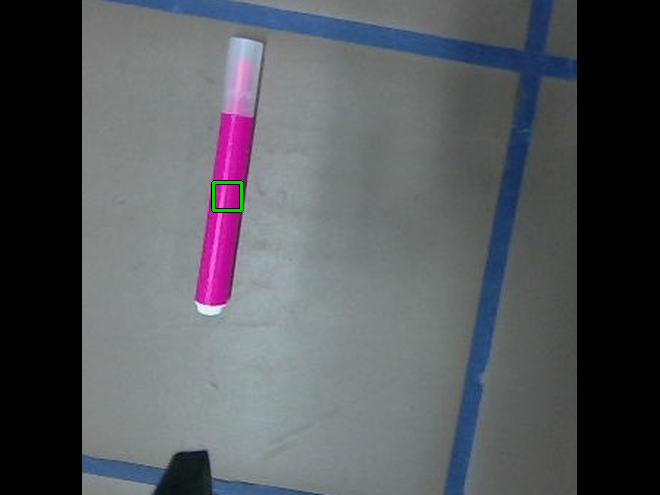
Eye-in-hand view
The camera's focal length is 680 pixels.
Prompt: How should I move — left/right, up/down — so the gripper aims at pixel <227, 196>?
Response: Translate 78 mm left and 50 mm up.

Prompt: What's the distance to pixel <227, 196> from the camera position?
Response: I'd say 327 mm.

